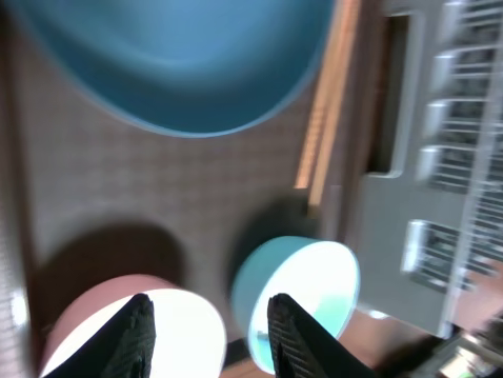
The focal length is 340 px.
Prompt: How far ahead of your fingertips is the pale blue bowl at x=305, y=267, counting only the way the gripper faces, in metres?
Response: 0.181 metres

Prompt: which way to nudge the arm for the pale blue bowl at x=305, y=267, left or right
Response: right

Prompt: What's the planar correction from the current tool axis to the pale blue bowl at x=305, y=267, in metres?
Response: right 0.090 metres; down 0.131 metres

